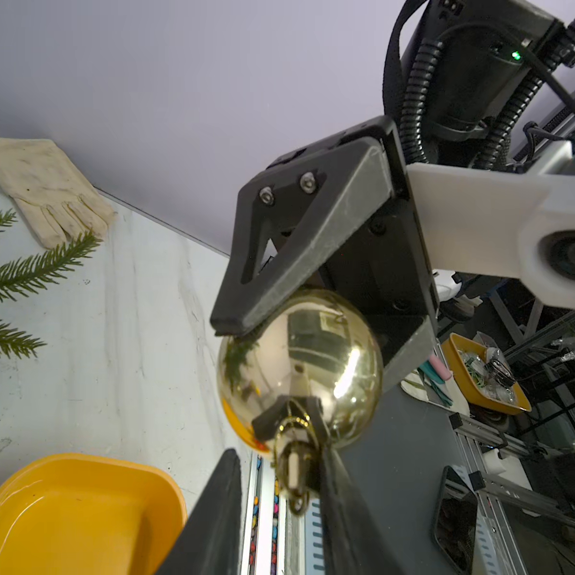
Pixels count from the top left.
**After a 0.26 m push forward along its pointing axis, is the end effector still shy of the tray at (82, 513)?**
no

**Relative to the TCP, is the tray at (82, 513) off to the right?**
no

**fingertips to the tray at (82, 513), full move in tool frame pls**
0.205 m to the left; 0.255 m down; 0.131 m forward

